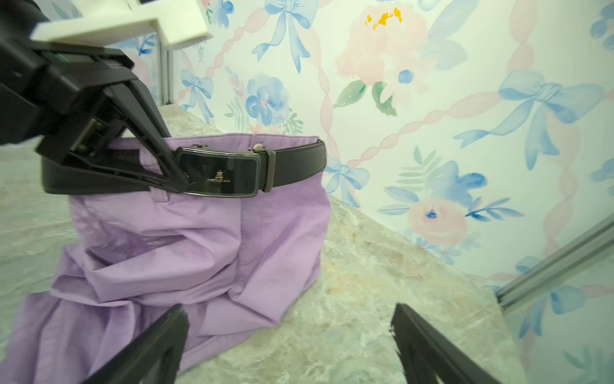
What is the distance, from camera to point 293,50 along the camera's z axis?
0.566 meters

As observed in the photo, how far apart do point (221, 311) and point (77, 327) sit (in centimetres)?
15.4

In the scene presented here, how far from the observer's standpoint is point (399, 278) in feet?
1.564

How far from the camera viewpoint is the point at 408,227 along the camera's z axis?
0.622m

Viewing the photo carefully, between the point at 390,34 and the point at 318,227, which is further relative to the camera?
the point at 390,34

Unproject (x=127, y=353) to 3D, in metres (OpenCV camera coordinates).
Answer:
(-0.047, 0.043, 0.061)

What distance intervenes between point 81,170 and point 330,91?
537mm

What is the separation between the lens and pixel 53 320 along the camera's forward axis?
237mm

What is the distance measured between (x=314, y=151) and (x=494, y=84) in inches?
18.10

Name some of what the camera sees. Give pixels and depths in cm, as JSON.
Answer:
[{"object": "belt", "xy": [296, 159], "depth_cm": 22.3}, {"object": "buckle", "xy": [218, 174], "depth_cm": 18.7}]

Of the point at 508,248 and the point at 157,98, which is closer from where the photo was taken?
the point at 508,248

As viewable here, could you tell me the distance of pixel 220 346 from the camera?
0.922 ft

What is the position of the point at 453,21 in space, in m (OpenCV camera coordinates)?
(0.316, -0.313, 0.422)

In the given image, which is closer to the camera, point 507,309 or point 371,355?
point 371,355

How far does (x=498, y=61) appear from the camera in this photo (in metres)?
0.418

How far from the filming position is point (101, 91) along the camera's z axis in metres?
0.132

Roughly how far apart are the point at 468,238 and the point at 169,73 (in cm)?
104.6

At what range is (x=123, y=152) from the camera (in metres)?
0.170
